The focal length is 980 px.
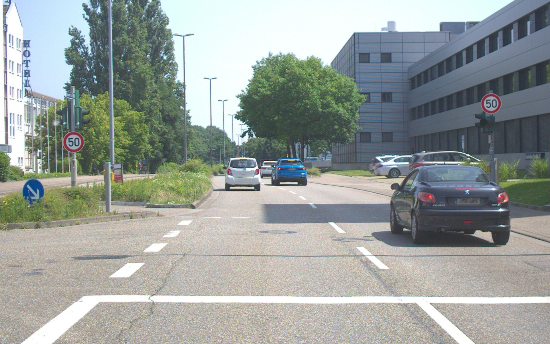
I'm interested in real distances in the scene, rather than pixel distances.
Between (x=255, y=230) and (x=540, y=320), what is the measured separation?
1138 cm

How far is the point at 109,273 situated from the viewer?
42.1ft

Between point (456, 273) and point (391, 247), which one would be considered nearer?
point (456, 273)

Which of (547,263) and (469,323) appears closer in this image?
(469,323)

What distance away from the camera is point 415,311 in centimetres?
969

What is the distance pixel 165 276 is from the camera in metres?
12.5

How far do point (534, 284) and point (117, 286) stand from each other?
16.4 ft

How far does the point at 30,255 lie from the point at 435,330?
27.2ft

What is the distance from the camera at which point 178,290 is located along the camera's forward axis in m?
11.2

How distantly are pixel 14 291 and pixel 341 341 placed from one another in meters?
4.52

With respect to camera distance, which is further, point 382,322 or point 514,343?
point 382,322

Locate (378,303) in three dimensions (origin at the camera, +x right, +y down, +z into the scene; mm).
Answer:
(1108, 1407, 10298)

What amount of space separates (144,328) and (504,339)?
3.12m

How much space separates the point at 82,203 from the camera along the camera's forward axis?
2263cm

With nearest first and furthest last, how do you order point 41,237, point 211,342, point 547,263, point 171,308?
point 211,342 → point 171,308 → point 547,263 → point 41,237

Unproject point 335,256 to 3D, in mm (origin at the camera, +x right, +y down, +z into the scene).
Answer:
(966, 1350, 15134)

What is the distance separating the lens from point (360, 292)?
11.2m

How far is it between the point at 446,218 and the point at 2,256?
6.99 meters

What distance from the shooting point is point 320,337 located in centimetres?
834

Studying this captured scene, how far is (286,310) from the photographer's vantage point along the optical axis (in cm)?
981

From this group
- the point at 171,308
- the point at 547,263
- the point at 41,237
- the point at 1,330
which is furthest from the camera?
the point at 41,237

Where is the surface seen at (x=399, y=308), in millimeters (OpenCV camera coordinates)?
(1290, 1411, 9998)

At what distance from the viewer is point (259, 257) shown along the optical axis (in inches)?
588
